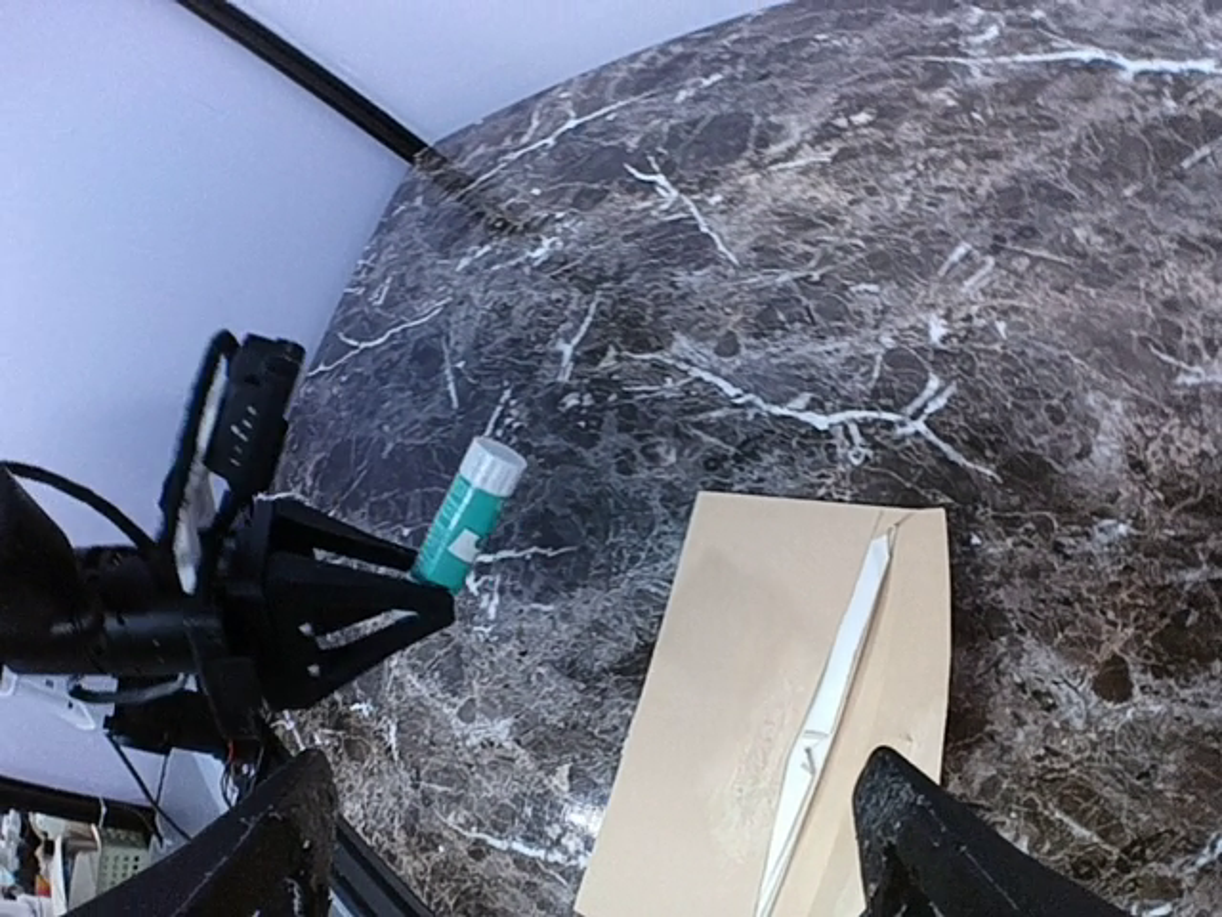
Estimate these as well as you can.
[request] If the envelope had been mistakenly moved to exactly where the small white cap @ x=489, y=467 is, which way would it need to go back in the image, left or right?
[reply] Right.
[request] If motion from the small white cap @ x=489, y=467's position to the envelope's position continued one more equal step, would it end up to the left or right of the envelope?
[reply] Right.
